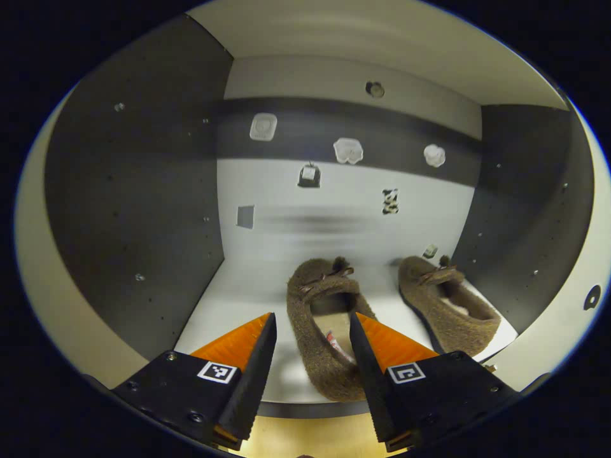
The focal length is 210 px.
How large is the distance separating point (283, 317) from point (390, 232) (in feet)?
0.790

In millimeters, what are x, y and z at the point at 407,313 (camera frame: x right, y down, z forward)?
(140, 134, 234)

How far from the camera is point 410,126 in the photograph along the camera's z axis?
0.847 ft

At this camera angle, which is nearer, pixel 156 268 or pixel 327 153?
pixel 156 268

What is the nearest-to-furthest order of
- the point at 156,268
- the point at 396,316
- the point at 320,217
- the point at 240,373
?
the point at 240,373, the point at 156,268, the point at 396,316, the point at 320,217

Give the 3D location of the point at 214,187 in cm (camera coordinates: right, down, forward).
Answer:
(-13.9, -7.2, 28.3)

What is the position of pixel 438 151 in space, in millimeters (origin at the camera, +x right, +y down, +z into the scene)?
(230, -155, 274)

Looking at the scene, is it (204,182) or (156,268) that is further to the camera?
(204,182)

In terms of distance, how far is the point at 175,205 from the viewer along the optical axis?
18.7 cm

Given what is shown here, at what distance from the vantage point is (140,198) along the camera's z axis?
129 mm

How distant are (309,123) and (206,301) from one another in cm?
32.1

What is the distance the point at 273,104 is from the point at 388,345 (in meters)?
0.333

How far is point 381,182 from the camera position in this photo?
30.0 cm

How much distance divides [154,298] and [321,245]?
0.876ft

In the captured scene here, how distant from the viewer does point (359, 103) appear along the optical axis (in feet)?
0.803

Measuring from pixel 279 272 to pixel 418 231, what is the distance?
0.878ft

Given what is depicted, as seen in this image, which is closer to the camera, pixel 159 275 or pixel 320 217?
pixel 159 275

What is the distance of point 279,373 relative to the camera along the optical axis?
0.158 m

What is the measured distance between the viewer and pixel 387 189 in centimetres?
30.6

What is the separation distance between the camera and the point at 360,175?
29.5 cm

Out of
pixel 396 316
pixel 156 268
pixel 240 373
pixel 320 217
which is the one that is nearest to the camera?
pixel 240 373

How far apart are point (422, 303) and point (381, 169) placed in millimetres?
231

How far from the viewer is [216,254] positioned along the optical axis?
306 millimetres
